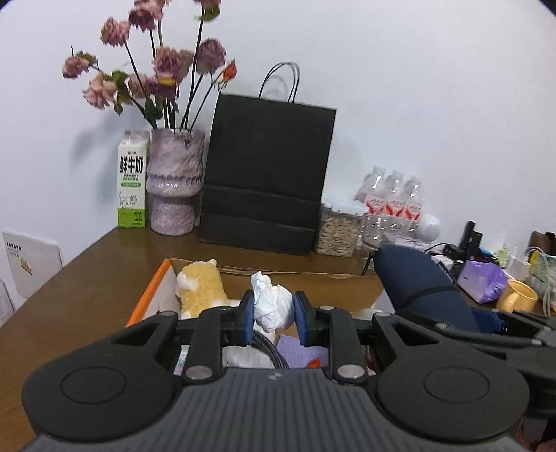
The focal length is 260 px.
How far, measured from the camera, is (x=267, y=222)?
1.838 feet

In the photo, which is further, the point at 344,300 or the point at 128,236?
the point at 128,236

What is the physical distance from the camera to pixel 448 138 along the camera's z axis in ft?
1.987

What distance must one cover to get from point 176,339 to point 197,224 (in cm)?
56.5

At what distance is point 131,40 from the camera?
48.2 cm

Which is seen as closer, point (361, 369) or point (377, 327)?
point (361, 369)

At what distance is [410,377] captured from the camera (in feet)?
0.171

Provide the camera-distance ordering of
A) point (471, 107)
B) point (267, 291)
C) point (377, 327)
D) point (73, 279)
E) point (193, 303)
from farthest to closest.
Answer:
1. point (471, 107)
2. point (73, 279)
3. point (193, 303)
4. point (267, 291)
5. point (377, 327)

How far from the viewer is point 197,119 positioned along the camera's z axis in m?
0.573

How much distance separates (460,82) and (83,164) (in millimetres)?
1167

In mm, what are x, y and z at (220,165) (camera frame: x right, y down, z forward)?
(-117, -142, 523)

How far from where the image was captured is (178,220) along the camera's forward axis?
56.4 cm

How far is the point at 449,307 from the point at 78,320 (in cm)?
40.5

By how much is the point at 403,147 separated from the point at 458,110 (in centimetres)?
24.7

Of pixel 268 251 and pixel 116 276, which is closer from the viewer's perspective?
pixel 116 276

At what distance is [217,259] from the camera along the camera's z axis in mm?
505

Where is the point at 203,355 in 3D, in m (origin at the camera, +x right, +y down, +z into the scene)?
(-0.021, 0.035, 0.067)

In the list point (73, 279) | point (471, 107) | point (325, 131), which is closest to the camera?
point (73, 279)

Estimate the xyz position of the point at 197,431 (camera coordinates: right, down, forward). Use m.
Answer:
(-0.016, 0.039, 0.039)

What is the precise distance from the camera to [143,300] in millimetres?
231

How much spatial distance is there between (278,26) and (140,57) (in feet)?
1.212

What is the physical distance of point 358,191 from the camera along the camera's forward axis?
655mm

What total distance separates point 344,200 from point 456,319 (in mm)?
514
